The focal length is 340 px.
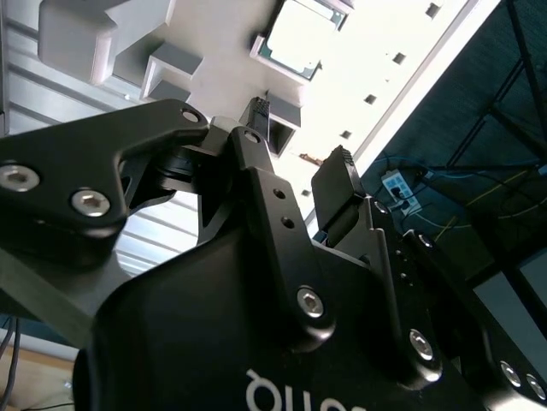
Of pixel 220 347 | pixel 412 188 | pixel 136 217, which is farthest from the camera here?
pixel 412 188

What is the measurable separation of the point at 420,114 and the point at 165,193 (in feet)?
4.017

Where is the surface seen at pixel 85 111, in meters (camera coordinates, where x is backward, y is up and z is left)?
(-0.322, 0.089, 0.179)

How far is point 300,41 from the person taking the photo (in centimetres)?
25.7

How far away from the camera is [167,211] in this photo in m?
0.399

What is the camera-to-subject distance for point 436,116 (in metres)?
1.166

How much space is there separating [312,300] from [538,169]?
1.060m

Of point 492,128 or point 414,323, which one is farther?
point 492,128

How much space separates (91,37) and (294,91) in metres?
0.184

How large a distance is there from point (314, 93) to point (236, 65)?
0.073 meters

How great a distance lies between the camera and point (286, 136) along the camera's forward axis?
0.288 meters

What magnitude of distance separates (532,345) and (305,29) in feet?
5.331

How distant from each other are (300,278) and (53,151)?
6.0cm

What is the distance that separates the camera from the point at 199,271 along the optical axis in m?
0.073

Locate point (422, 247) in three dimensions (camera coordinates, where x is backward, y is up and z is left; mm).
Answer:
(-121, -16, -54)

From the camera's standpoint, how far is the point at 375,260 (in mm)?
101

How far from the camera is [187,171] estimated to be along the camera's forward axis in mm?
117

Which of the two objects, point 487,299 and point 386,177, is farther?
point 487,299

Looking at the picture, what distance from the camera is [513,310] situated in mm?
1440

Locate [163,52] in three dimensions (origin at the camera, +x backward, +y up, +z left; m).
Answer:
(-0.258, 0.116, 0.083)

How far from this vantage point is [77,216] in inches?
2.51

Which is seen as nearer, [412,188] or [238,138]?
[238,138]

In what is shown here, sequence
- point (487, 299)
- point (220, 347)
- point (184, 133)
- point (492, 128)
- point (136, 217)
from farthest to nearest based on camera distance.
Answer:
1. point (487, 299)
2. point (492, 128)
3. point (136, 217)
4. point (184, 133)
5. point (220, 347)
